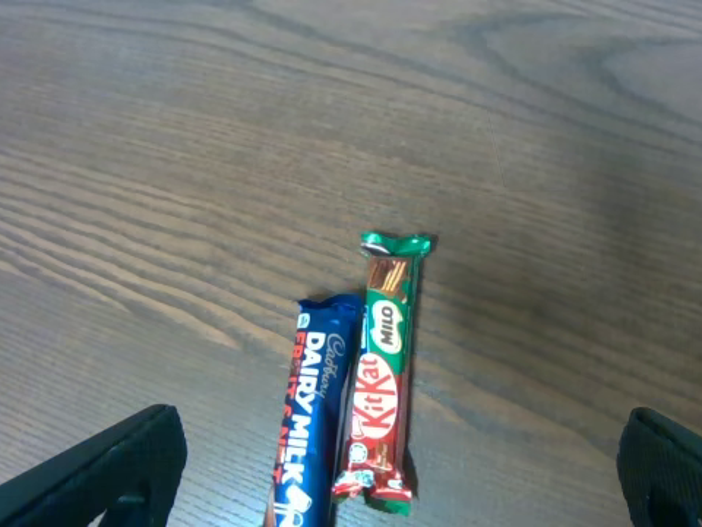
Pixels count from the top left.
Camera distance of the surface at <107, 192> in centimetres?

about 33.1 cm

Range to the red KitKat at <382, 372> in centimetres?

about 23.8 cm

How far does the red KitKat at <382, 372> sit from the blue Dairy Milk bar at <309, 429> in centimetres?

about 4.5 cm

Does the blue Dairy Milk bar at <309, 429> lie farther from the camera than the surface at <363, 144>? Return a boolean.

false

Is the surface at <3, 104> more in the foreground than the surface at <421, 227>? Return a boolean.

false

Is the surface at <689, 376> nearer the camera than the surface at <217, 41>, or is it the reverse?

the surface at <689, 376>

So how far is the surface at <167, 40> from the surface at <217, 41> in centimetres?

about 4.0 cm

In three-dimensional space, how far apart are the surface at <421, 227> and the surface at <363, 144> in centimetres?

about 7.1 cm

